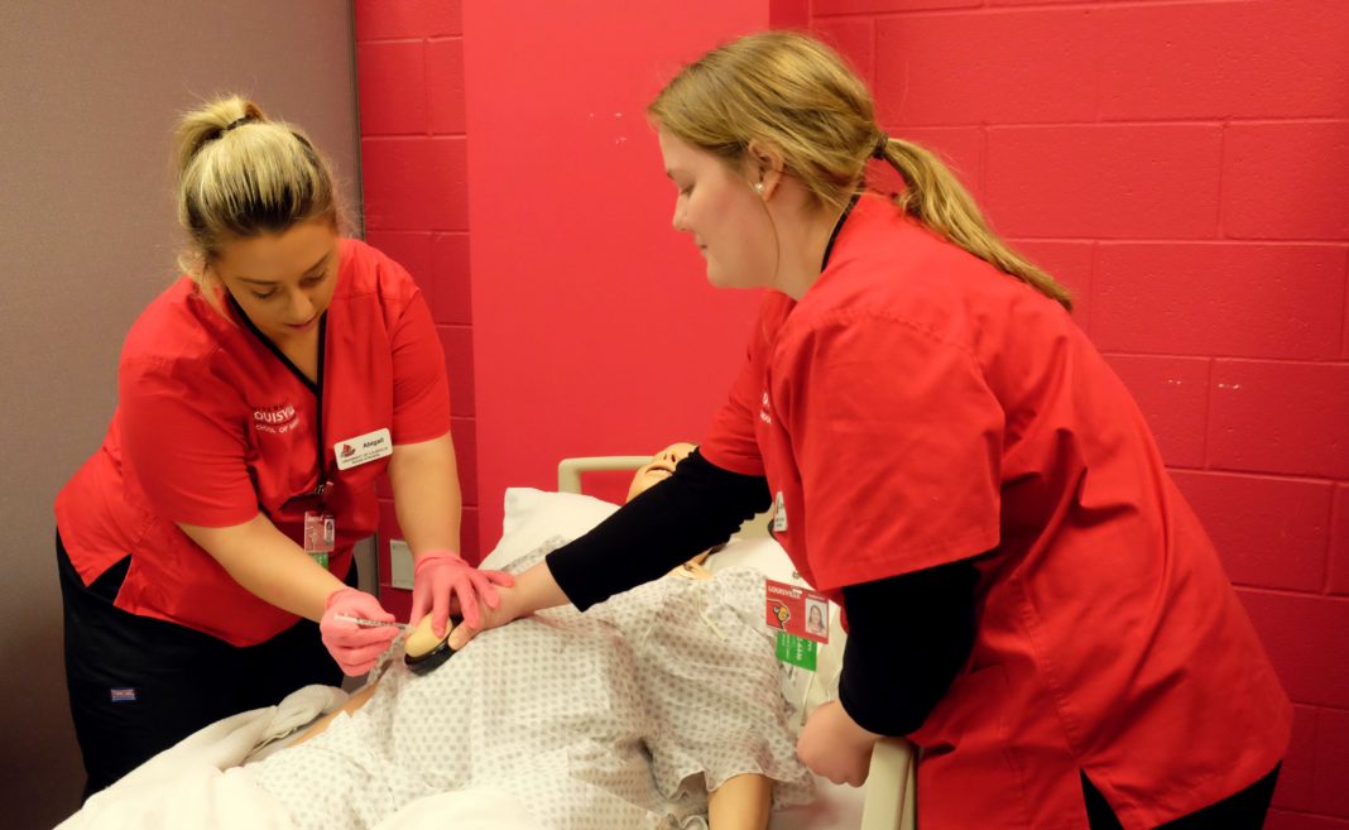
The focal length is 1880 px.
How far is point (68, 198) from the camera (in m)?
2.432
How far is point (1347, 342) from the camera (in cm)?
255.3
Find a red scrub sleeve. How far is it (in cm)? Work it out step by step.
Position in the image: (891, 449)
Opposite edges: (855, 316), (920, 567)
Apparent size = √((920 − 855)² + (567 − 316)²) = 259 px
Physical size ≈ 22.0 cm
Depth = focal length × physical size ÷ apparent size = 1880 × 22.0 ÷ 259 = 159.7 cm
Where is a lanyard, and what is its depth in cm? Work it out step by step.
Position in the image: (312, 387)
Opposite edges: (229, 292), (325, 511)
Apparent size = √((325 − 229)² + (511 − 292)²) = 239 px
Physical size ≈ 28.6 cm
Depth = focal length × physical size ÷ apparent size = 1880 × 28.6 ÷ 239 = 225.0 cm
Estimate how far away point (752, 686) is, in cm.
214.1
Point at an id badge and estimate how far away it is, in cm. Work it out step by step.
Position in the image: (796, 623)
Opposite edges: (785, 584), (812, 671)
Apparent size = √((812 − 785)² + (671 − 584)²) = 91 px
Physical size ≈ 9.8 cm
Depth = focal length × physical size ÷ apparent size = 1880 × 9.8 ÷ 91 = 202.5 cm
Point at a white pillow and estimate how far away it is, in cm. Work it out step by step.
Position in the image: (542, 521)
Opposite edges: (479, 566), (617, 505)
Apparent size = √((617 − 479)² + (566 − 505)²) = 151 px
Physical size ≈ 20.2 cm
Depth = focal length × physical size ÷ apparent size = 1880 × 20.2 ÷ 151 = 251.5 cm
